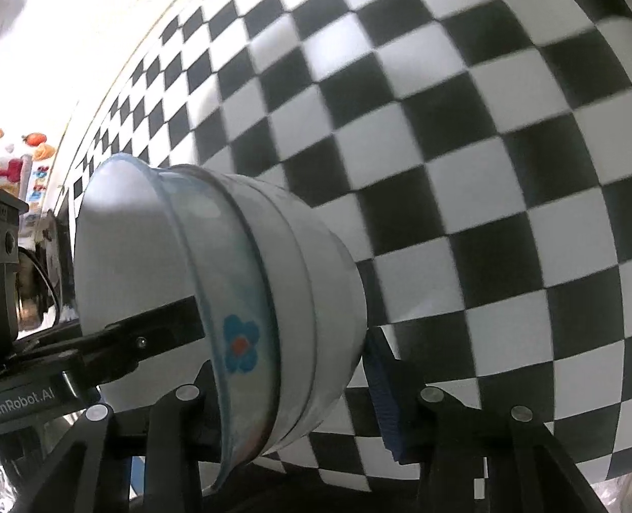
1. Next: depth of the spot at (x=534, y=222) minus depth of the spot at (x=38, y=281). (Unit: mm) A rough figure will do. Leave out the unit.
-564
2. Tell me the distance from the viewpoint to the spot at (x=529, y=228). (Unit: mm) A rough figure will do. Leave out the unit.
133
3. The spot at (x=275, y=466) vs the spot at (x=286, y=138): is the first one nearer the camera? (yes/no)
No
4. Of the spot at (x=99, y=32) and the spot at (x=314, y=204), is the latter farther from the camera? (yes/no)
No
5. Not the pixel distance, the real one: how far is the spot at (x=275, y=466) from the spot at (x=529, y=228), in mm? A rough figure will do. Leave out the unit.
293
